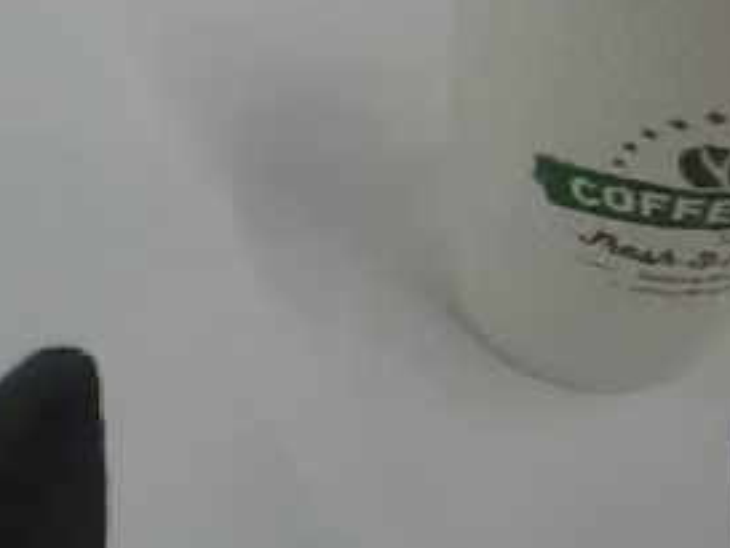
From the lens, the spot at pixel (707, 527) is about 23 cm away.
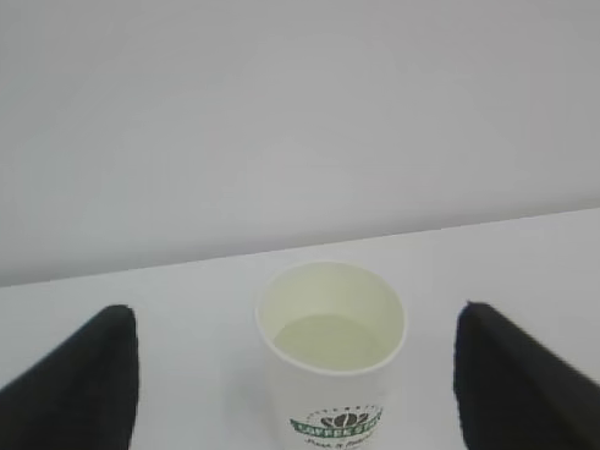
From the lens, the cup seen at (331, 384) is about 30 cm away.
